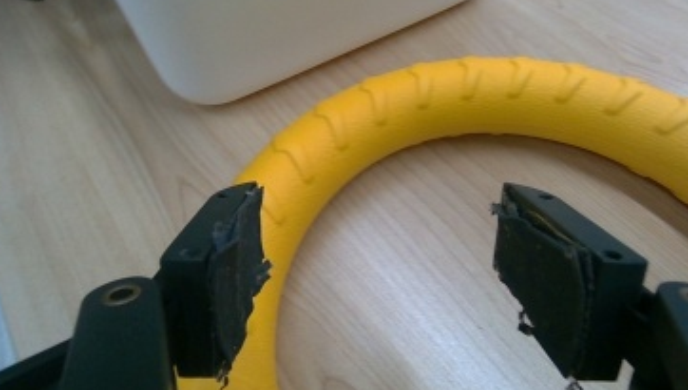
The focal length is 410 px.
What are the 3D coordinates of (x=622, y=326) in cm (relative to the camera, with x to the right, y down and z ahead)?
(4.7, 2.2, 6.9)

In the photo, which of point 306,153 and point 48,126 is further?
point 48,126

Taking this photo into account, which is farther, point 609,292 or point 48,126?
point 48,126

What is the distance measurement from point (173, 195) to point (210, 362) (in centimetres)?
16.8

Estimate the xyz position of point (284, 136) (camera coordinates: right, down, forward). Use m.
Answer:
(-0.027, -0.027, 0.189)

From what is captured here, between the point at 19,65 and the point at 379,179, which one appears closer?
the point at 379,179

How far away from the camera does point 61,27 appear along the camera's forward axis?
0.297 metres

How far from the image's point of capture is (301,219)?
18.1cm

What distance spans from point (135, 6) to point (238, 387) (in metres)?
0.174

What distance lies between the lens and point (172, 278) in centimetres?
6.9

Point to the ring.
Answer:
(474, 97)

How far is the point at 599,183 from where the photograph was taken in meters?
0.218

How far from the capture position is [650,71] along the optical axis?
0.260 metres

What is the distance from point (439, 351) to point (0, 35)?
36.2 cm

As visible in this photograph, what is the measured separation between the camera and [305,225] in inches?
7.25

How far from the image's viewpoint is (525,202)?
90 millimetres

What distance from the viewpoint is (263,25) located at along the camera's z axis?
0.701 ft

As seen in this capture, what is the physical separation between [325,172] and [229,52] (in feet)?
0.288
